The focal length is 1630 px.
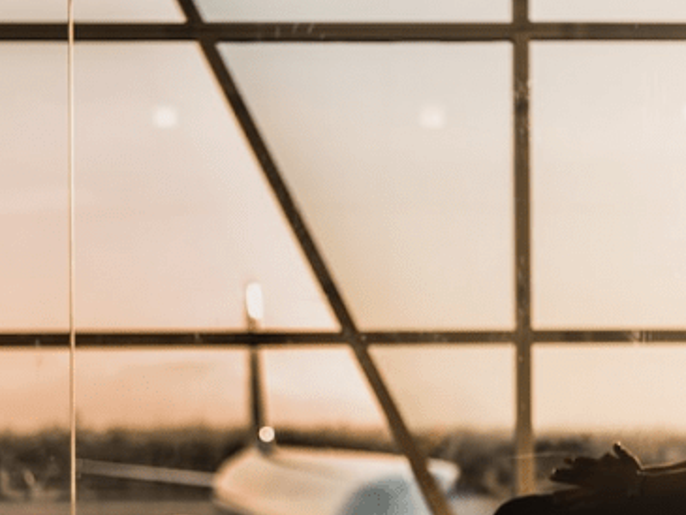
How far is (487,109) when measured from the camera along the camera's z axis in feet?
15.3

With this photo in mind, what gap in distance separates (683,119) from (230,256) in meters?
1.33

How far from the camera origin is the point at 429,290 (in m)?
4.60

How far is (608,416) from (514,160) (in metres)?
0.77

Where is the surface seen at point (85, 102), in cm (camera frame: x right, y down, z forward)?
(-72, -43, 458)

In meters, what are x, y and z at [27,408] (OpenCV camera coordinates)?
(-0.88, 0.42, 4.54)

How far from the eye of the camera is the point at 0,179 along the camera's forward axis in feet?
15.0

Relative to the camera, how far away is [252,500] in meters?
4.62

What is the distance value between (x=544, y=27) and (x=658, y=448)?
1.23 metres

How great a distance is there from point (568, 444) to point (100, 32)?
1.75 m

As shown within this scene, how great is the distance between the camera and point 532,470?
15.0ft

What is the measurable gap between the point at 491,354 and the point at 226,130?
972 mm

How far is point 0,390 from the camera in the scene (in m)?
4.54

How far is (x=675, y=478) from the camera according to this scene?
3.52 meters

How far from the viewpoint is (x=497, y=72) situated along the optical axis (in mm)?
4665

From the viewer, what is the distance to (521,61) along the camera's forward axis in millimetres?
4664

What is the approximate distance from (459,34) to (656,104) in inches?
23.2

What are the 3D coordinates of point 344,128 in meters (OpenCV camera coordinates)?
(0.01, -0.36, 4.64)
